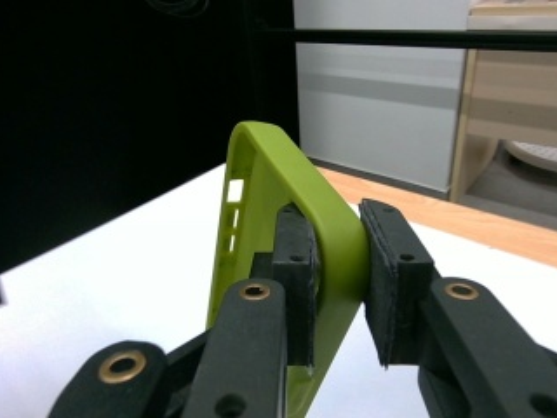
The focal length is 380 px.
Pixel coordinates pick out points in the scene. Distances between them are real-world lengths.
Compute the norm of the vector from pixel [343, 84] to pixel [206, 222]. Round it.
Answer:
128 cm
Pixel [126, 129] and pixel [117, 249]: distance? Round it.
Answer:
96 cm
Checking: how far is pixel [343, 84] from my camera right now? Round it.
Answer:
157 cm
Quick check: how far is pixel [0, 262] from pixel [28, 394]? Round it.
Answer:
105 cm
Compared with pixel [0, 262], is pixel [206, 222] closer to the camera? (Y/N)
Answer:
Y
Is pixel [28, 394] more distant from the camera than 10 cm? (Y/N)
Answer:
Y
Which one's nearer, pixel [65, 26] or pixel [126, 129]?
Answer:
pixel [65, 26]
How far does pixel [117, 249] lie from the point of view of this shot? Round it.
Answer:
44 cm
